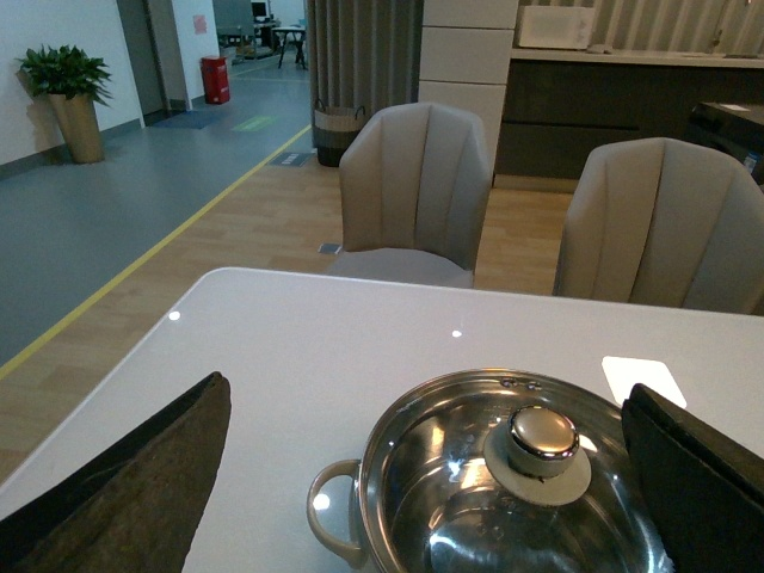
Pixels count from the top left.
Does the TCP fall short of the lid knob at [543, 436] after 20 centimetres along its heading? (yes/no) No.
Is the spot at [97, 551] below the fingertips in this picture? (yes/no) Yes.
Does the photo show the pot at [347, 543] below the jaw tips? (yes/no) Yes.
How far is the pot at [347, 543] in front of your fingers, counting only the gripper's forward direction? 118 millimetres.
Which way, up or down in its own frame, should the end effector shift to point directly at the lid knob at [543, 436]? Down.
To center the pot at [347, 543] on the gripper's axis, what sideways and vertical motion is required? Left by 31 millimetres, down by 241 millimetres.
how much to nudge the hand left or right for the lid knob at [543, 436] Right by 95 millimetres.
